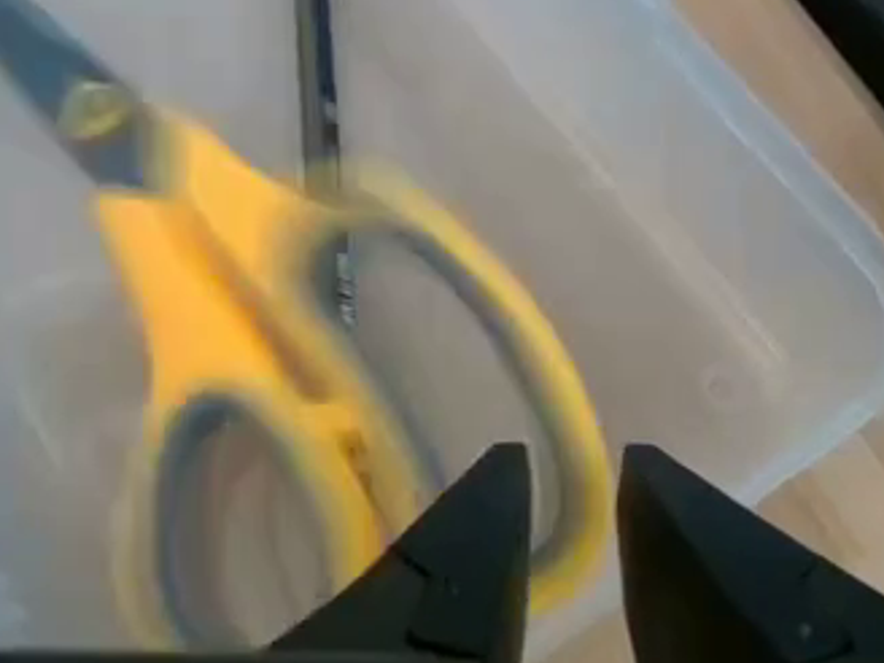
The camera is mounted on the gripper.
What left/right and up/down correction puts the yellow-handled scissors dead ahead of the jaws?
a) left 53 mm / down 23 mm
b) right 53 mm / down 23 mm
c) left 53 mm / up 23 mm
d) right 53 mm / up 23 mm
c
Give the depth of the yellow-handled scissors relative to the camera.
a) 246 mm
b) 136 mm
c) 75 mm
b
